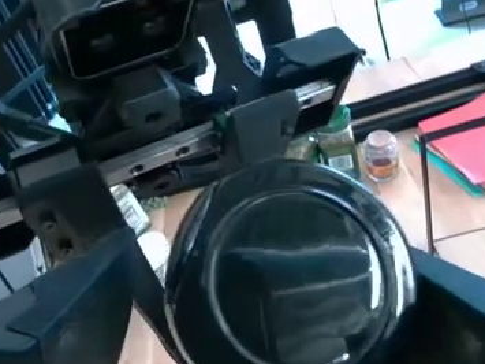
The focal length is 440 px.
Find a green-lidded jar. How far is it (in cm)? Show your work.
Location: (336, 140)
Edges: (320, 148), (354, 140)
Size in the image = sqrt((354 - 320)^2 + (148 - 140)^2) = 35 px
True size ≈ 4.3 cm
Distance = focal length * true size / size in the image = 440 * 4.3 / 35 = 54.1 cm
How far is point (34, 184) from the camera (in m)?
0.146
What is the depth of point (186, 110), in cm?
17.6
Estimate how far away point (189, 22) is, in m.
0.146
